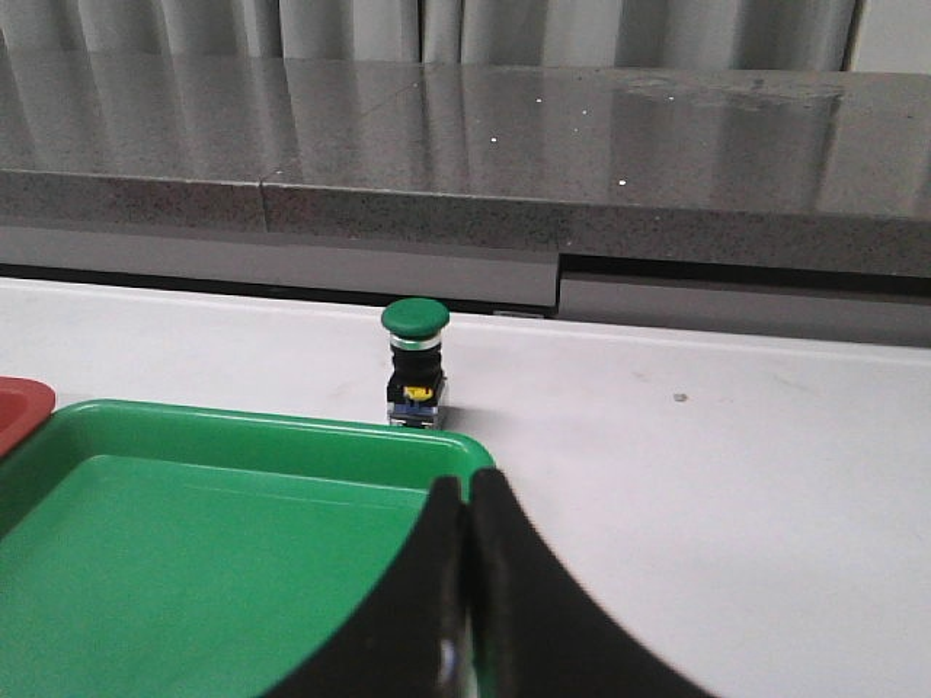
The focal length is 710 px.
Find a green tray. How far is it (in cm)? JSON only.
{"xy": [189, 548], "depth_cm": 34.6}
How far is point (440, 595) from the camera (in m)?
0.078
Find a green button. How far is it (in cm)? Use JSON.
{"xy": [412, 319], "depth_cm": 39.2}
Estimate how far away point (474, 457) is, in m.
0.368
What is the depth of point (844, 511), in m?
0.370
